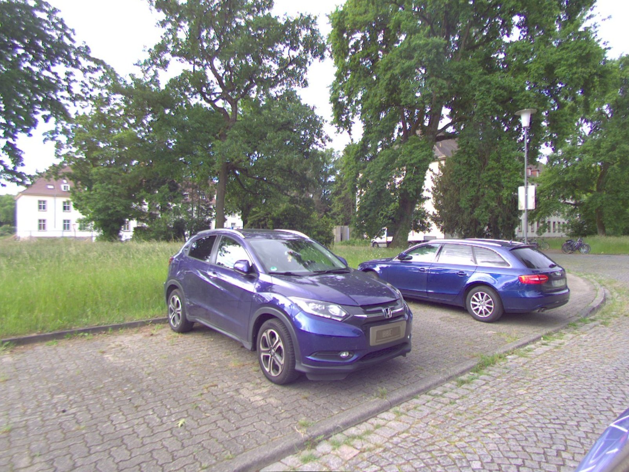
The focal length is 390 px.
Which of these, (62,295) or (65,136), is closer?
(62,295)

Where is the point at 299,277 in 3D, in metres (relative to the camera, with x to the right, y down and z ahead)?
(-0.17, 0.45, 4.36)

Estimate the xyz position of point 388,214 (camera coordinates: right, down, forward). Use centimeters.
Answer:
(864, -236, 4555)

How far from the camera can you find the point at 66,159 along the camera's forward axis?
4259 centimetres

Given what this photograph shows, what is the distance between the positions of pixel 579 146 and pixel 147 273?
5486cm

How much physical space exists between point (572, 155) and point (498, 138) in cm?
3424

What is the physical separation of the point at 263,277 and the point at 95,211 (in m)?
45.7

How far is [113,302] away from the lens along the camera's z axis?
6.64 meters

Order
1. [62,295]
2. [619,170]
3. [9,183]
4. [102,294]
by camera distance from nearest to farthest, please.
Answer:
[62,295] < [102,294] < [9,183] < [619,170]

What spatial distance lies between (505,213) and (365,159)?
60.9 feet

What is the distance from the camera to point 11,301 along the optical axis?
5.91m

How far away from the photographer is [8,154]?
71.5ft

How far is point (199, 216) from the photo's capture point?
4389cm

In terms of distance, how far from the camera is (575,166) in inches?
1852

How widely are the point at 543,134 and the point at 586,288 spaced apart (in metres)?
22.6

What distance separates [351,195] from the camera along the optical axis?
98.5ft

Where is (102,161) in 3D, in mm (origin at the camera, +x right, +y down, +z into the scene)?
(-23592, -7962, 42897)

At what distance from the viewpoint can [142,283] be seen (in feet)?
23.8

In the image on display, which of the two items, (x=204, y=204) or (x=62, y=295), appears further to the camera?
(x=204, y=204)

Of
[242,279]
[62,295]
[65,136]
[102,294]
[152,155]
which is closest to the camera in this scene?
[242,279]

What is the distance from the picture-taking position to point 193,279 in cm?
556

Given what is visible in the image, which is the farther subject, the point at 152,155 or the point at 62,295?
the point at 152,155

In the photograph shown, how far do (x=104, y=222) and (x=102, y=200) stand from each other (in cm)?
376
